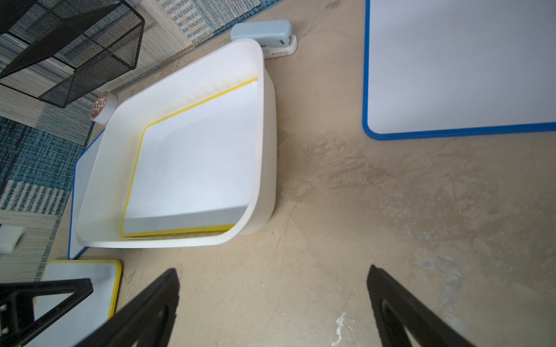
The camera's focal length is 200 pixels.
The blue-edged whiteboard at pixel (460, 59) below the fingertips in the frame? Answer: No.
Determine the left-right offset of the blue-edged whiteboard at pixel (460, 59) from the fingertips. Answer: Close to 0.192 m to the right.
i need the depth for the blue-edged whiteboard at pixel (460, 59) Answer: That's 0.203 m.
